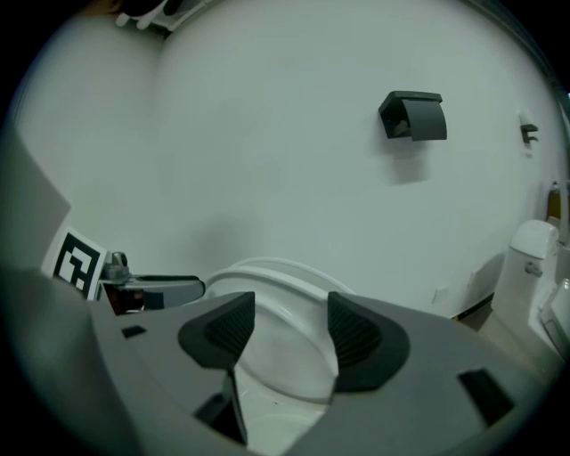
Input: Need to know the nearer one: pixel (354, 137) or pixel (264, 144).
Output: pixel (354, 137)
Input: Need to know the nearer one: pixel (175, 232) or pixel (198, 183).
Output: pixel (198, 183)
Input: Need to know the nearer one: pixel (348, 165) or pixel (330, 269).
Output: pixel (348, 165)
